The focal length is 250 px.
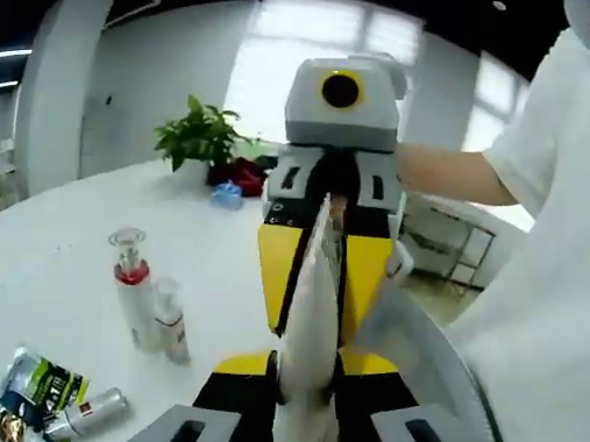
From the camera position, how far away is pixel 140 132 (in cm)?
225.1

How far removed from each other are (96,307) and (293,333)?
0.400 metres

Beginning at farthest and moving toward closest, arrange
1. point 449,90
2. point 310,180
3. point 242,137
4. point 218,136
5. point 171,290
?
1. point 449,90
2. point 242,137
3. point 218,136
4. point 171,290
5. point 310,180

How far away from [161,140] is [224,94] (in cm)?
151.5

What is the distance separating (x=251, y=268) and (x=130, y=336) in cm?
29.5

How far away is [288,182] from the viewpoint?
0.143 m

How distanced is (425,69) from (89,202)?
256.0 cm

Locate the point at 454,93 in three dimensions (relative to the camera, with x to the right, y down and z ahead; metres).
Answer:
(1.463, -1.236, 1.719)

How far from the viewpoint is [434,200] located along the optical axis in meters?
2.029

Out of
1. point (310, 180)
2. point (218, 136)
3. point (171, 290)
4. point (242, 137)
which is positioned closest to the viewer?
point (310, 180)

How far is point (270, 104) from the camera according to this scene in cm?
209.6

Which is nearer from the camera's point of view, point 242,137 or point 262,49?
point 242,137

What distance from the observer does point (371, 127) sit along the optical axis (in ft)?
0.480

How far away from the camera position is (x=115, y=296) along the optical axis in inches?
12.91

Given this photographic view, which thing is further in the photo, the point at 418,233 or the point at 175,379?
the point at 418,233

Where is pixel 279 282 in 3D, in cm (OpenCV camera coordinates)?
(-0.6, 2.5, 10.0)

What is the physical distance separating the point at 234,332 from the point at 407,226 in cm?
211.7

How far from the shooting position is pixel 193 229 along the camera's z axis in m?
0.623

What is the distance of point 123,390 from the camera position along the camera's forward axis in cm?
18.9

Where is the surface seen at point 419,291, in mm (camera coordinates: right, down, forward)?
(1154, 628, 2002)

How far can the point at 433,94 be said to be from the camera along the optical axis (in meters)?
1.784

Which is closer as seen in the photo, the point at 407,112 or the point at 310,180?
the point at 310,180

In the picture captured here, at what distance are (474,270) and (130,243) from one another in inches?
116.29
